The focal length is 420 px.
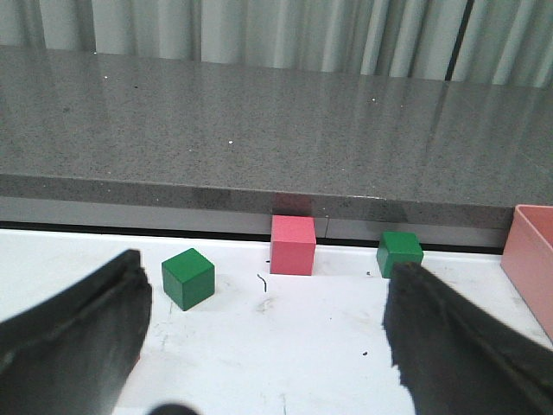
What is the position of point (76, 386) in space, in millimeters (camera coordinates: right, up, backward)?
(-38, -37, -80)

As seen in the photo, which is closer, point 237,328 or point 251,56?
point 237,328

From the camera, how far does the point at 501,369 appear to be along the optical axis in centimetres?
7.1

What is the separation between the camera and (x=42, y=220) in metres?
0.65

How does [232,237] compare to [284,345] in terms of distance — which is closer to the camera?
[284,345]

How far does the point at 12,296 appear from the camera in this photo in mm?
533

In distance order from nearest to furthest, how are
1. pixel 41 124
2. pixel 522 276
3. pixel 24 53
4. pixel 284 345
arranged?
pixel 284 345, pixel 522 276, pixel 41 124, pixel 24 53

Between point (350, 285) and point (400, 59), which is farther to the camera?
point (400, 59)

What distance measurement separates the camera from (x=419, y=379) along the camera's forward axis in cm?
9.7

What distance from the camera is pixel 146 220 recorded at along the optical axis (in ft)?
2.12

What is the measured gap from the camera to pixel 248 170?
2.142ft

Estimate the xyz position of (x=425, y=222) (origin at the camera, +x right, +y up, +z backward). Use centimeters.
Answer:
(22.3, -5.1, -63.8)

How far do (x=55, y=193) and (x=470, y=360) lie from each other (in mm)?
645

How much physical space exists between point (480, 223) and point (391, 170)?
152 millimetres

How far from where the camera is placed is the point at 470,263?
65.1 centimetres

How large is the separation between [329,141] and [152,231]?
343 millimetres

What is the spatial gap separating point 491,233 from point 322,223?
259 millimetres

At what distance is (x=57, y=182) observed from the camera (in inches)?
23.80

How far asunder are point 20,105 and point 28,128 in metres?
0.11

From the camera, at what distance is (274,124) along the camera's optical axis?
813 mm

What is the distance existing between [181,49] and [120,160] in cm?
59.7

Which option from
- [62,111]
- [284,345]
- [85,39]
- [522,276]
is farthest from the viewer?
[85,39]

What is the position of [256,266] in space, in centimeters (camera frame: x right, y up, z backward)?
(-3.0, -11.3, -61.1)
